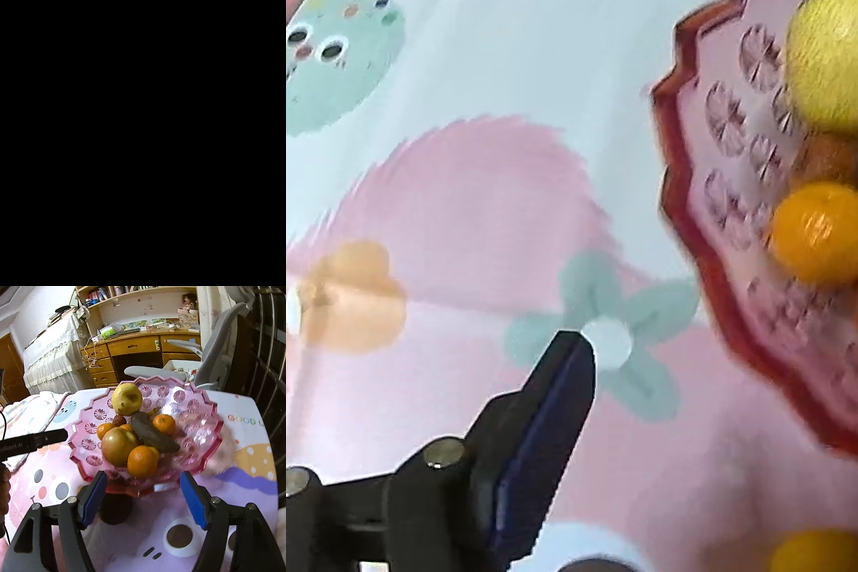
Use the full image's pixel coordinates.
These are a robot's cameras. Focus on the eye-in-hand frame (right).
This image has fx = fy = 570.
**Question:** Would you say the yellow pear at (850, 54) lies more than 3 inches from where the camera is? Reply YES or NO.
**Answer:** YES

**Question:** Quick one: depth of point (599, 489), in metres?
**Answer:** ~0.202 metres

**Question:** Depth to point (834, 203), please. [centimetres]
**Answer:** ~18.3 centimetres

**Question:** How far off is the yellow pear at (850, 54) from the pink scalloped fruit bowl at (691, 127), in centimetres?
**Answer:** ~7.3 centimetres

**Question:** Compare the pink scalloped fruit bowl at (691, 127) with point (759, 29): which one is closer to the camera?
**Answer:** The pink scalloped fruit bowl at (691, 127)

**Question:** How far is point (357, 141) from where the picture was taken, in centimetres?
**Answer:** ~26.3 centimetres

